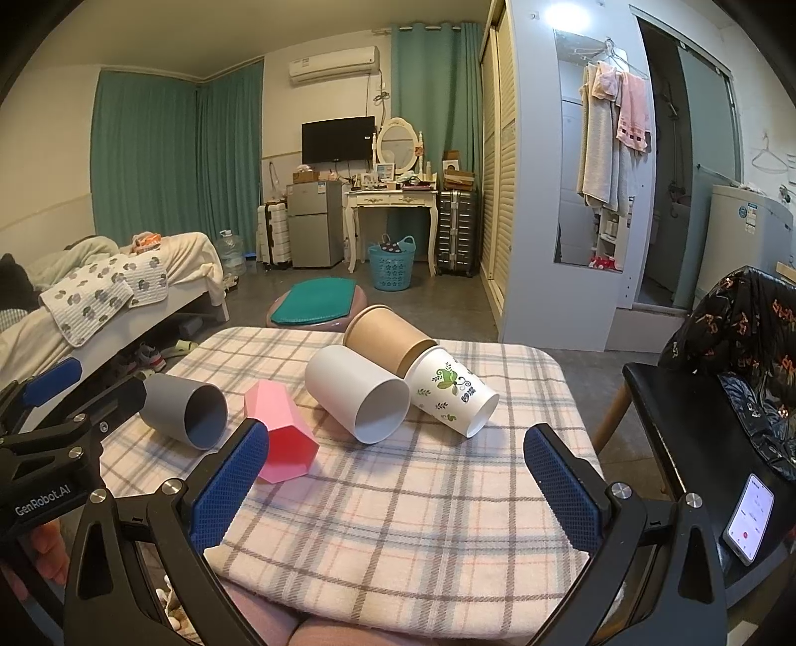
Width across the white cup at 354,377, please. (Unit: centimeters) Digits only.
6.3
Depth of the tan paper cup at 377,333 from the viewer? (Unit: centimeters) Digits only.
34.9
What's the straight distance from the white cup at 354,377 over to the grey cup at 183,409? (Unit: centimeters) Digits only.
17.3
